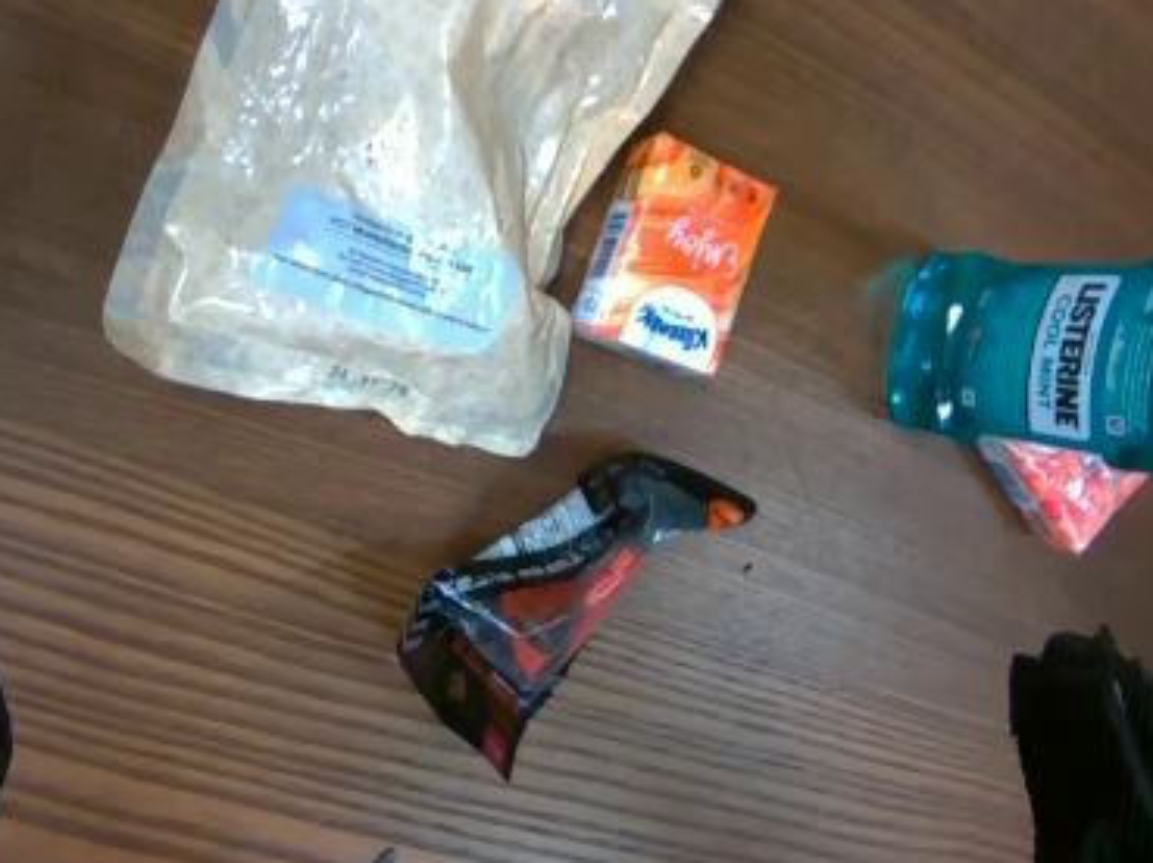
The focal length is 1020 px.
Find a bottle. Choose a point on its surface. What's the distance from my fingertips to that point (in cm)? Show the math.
Where the fingertips would meet: pixel (511, 692), depth ≈ 9.5 cm
Bottle: pixel (1076, 358), depth ≈ 34.8 cm
Ahead = object depth - fingertip depth = 34.8 - 9.5 = 25.3 cm
Right of the fingertips ≈ 19.2 cm
Down from the fingertips ≈ -2.5 cm
Distance = √(ahead² + right² + down²) = √(25.3² + 19.2² + (-2.5)²) = 31.9 cm
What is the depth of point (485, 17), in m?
0.32
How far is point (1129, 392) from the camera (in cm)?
33.2
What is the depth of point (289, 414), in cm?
33.3
